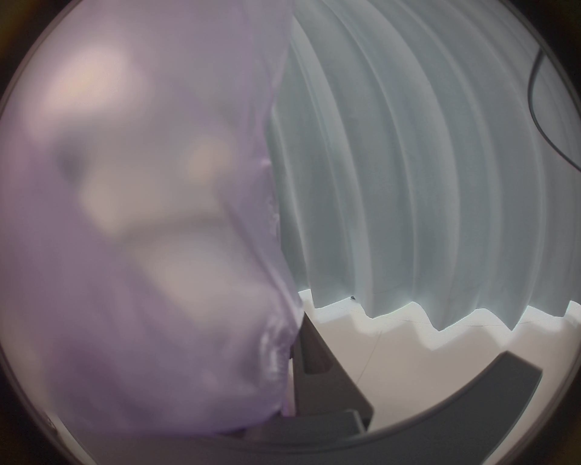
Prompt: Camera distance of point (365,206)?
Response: About 34.2 cm from the camera.

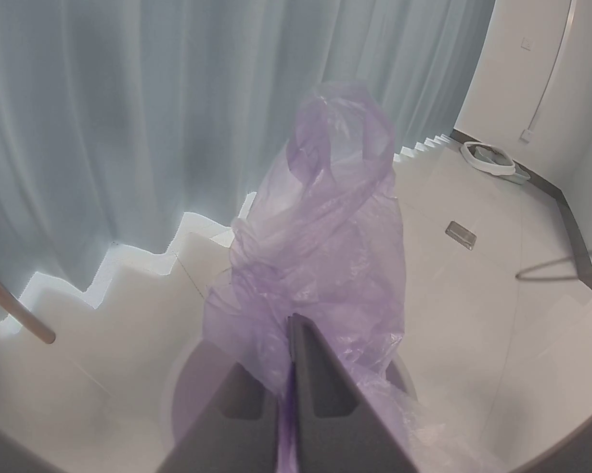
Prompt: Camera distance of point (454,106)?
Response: About 146.9 cm from the camera.

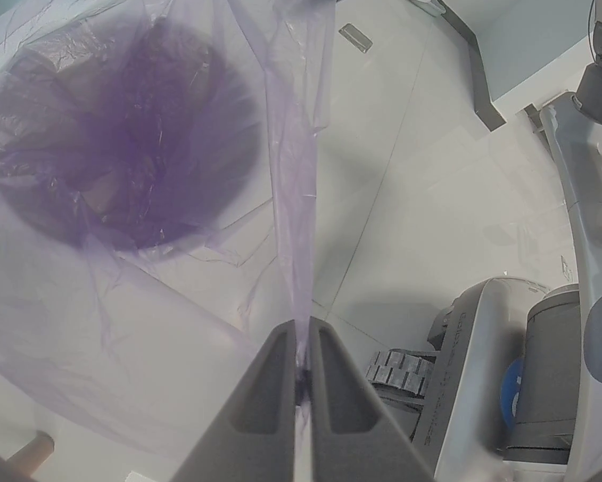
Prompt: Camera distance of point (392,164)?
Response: About 64.1 cm from the camera.

